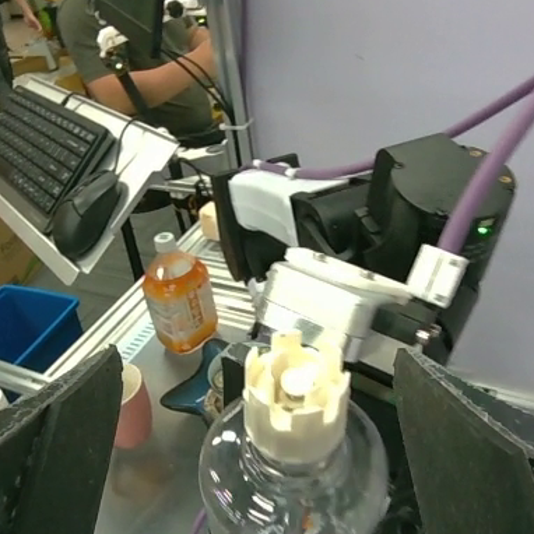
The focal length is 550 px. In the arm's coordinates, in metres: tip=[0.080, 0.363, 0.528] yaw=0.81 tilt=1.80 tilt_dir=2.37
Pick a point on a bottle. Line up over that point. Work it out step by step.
Bottle: pixel (294, 474)
Spot straight below the gripper: (262, 392)
Gap right in the picture: about 0.007 m
Gap up in the picture: about -0.010 m
Picture right, in the arm's axes = (cos(yaw), sin(yaw)) = (cos(0.81), sin(0.81)) = (0.689, 0.724)
Picture up, in the arm's axes = (-sin(yaw), cos(yaw)) = (-0.724, 0.689)
Move = gap right * picture right + gap up * picture up = 0.007 * (0.689, 0.724) + (-0.010) * (-0.724, 0.689) = (0.012, -0.002) m
Goal = tip + move = (0.080, 0.363) + (0.012, -0.002) = (0.092, 0.361) m
Length of the move = sqrt(0.012^2 + (-0.002)^2) = 0.012 m
Lined up before moving (within 0.02 m)? 0.012 < 0.02, so yes
